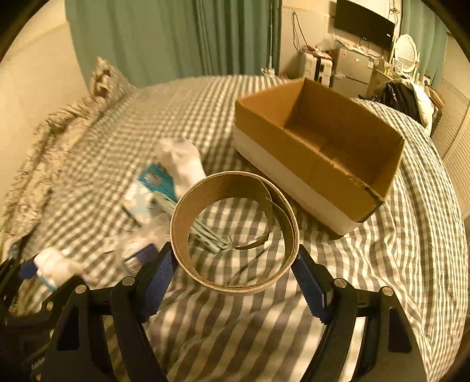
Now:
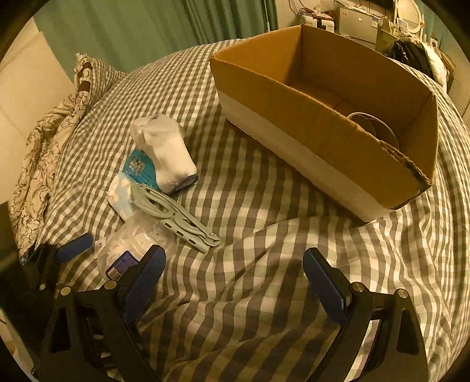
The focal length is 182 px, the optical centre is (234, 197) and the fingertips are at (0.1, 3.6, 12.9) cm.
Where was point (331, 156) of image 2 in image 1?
[315, 184]
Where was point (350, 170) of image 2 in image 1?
[327, 194]
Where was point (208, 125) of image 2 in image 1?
[218, 154]
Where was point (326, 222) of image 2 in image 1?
[309, 233]
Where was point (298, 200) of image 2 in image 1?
[289, 218]
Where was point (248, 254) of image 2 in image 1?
[251, 253]
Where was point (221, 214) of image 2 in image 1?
[229, 226]
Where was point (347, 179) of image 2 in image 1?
[326, 201]
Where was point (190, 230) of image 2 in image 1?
[206, 234]
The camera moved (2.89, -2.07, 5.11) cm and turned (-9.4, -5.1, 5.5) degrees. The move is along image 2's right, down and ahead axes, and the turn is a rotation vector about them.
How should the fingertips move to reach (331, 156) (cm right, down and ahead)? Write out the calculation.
Match in image 1: (315, 184)
Lens distortion: too large to triangulate
Depth ≈ 11.7 cm
Right of the camera ≈ 7.1 cm
Down from the camera ≈ -3.0 cm
Offset = (right, down, depth) - fingertips = (7.1, -3.0, 11.7) - (0.1, 3.6, 12.9) = (7.0, -6.6, -1.2) cm
Would the fingertips close on that exact spot? no
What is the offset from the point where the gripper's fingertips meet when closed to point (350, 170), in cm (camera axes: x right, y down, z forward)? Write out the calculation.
Match in image 1: (327, 194)
Lens distortion: too large to triangulate
Depth ≈ 11.1 cm
Right of the camera ≈ 8.3 cm
Down from the camera ≈ -2.0 cm
Offset = (right, down, depth) - fingertips = (8.3, -2.0, 11.1) - (0.1, 3.6, 12.9) = (8.2, -5.6, -1.8) cm
Would the fingertips close on that exact spot? no
